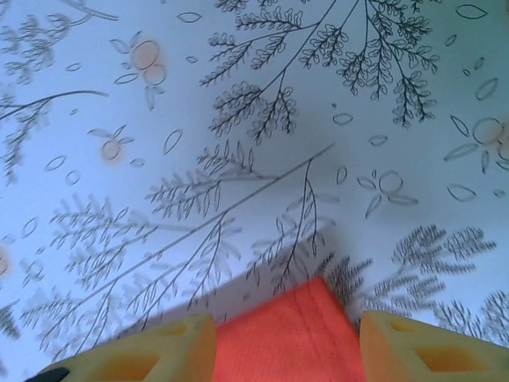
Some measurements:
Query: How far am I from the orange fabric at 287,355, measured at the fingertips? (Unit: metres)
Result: 0.04 metres
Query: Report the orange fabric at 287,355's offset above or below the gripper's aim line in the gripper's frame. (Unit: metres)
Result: down by 0.04 metres
